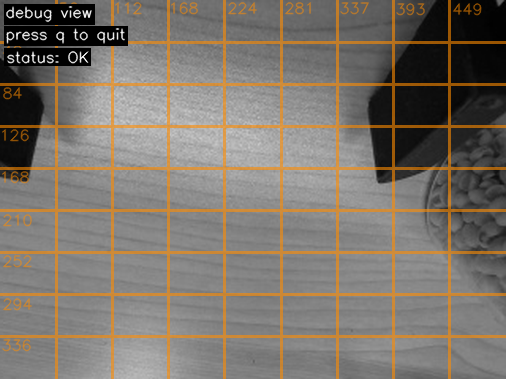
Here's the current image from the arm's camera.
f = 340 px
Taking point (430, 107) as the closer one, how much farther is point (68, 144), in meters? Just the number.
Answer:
0.037
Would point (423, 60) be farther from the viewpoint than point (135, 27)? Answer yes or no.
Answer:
no
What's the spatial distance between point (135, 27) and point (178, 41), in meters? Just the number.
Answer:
0.011
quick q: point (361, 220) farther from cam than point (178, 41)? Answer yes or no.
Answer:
yes
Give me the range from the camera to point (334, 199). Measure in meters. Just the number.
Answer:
0.113
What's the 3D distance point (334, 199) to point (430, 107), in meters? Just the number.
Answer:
0.053
